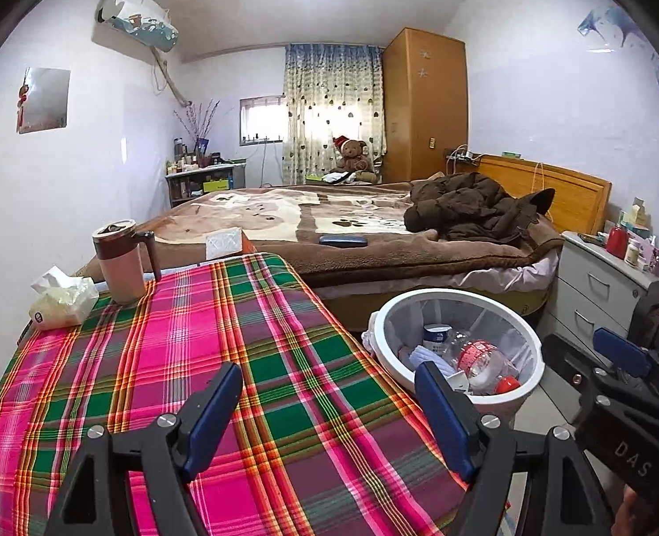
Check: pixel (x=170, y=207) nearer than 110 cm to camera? nope
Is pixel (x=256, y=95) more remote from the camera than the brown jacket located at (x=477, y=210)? yep
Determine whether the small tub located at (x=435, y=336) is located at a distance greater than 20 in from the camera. nope
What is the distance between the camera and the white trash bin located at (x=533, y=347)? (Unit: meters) 0.283 m
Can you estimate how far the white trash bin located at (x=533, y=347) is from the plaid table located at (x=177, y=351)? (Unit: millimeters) 463 mm
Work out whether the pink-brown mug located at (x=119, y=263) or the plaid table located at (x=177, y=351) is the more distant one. the pink-brown mug
